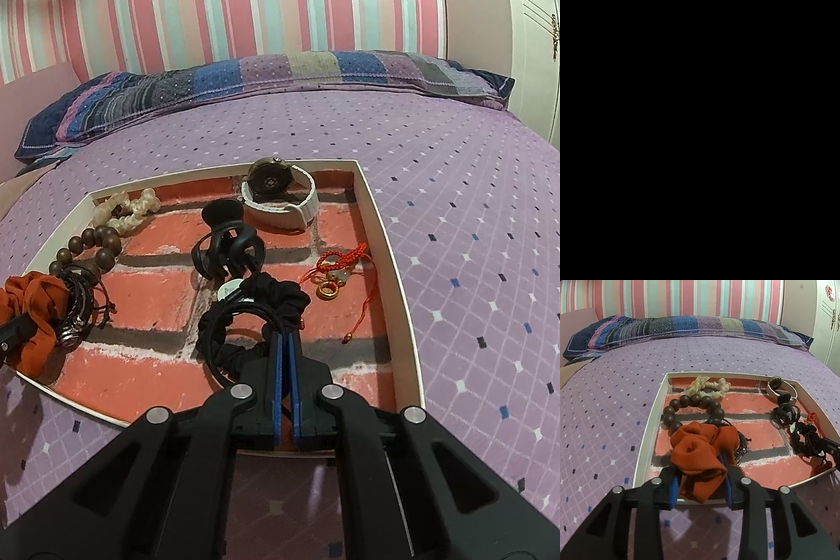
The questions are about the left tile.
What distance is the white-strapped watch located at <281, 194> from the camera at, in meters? 0.26 meters.
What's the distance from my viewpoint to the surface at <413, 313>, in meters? 0.16 meters.
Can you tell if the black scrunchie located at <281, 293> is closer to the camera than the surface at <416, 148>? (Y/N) Y.
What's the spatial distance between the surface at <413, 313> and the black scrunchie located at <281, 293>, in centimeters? 9 centimeters.
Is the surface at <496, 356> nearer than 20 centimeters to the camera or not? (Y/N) Y.
